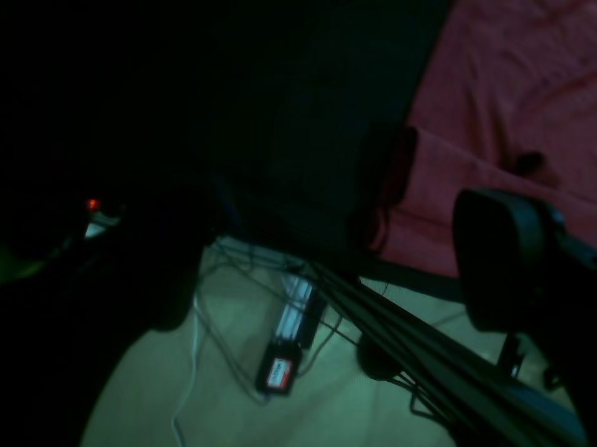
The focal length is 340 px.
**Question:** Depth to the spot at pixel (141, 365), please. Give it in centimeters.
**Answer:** ~88.2 cm

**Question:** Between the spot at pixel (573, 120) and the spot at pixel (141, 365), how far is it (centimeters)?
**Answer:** ~98.1 cm

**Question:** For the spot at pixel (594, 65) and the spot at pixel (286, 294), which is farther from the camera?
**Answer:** the spot at pixel (286, 294)

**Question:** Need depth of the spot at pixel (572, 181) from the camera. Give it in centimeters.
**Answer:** ~23.7 cm

